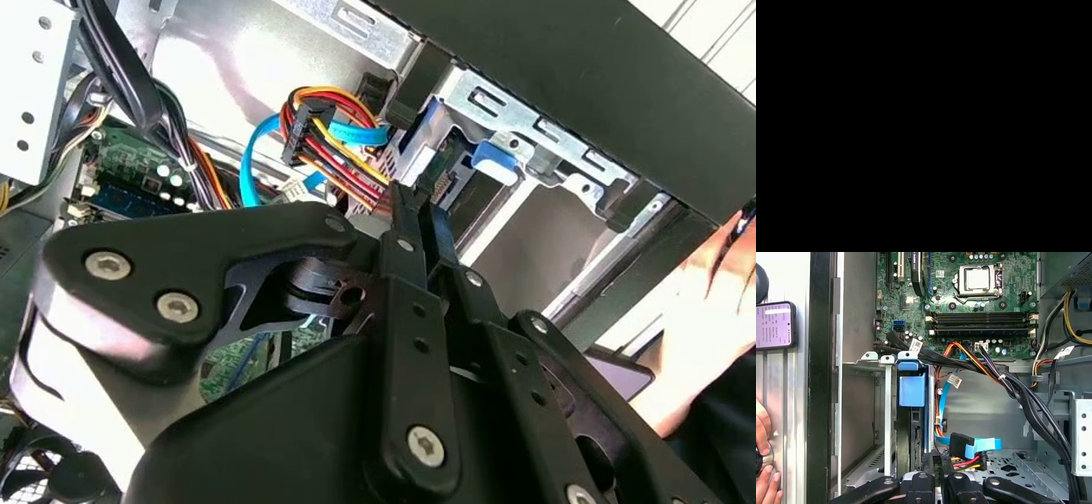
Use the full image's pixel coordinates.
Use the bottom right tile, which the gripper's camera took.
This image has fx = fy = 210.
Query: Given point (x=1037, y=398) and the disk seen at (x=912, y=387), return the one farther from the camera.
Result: point (x=1037, y=398)
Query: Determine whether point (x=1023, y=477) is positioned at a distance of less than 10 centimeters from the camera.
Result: No.
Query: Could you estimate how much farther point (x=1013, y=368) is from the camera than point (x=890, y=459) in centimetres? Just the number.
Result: 12.9
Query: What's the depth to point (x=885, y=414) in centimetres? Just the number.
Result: 18.7
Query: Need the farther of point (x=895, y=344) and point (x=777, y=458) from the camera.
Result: point (x=777, y=458)
